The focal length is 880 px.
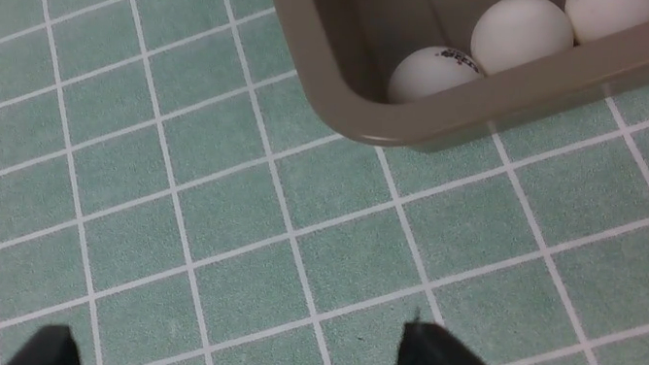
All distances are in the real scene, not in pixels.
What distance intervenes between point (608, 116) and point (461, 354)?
296mm

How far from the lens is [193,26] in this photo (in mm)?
435

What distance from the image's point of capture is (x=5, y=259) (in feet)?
1.32

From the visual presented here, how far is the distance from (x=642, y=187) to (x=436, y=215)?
8.0 cm

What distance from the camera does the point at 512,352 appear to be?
0.35 m

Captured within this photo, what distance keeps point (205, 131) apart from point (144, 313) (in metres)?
0.09

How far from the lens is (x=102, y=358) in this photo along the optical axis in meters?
0.37

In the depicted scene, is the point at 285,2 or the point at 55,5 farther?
the point at 55,5

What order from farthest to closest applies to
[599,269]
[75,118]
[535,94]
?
[75,118]
[599,269]
[535,94]

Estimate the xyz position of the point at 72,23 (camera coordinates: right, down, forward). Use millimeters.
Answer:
(-132, -84, 450)

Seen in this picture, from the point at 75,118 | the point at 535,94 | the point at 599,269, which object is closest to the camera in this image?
the point at 535,94

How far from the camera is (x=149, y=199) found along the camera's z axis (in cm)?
40.1

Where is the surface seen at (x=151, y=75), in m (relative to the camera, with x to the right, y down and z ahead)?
(-0.086, -0.054, 0.429)

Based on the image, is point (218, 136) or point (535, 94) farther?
point (218, 136)

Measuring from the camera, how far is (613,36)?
290 mm

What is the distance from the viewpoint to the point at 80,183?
411mm

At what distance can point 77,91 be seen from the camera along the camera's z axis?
1.419 ft

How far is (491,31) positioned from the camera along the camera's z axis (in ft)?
1.23

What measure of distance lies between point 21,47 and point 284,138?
15.8 centimetres

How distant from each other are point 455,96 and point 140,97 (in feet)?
0.61

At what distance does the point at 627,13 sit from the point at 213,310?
20.8 centimetres

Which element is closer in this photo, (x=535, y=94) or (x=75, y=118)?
(x=535, y=94)

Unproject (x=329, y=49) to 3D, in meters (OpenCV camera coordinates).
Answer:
(0.002, -0.047, 0.311)
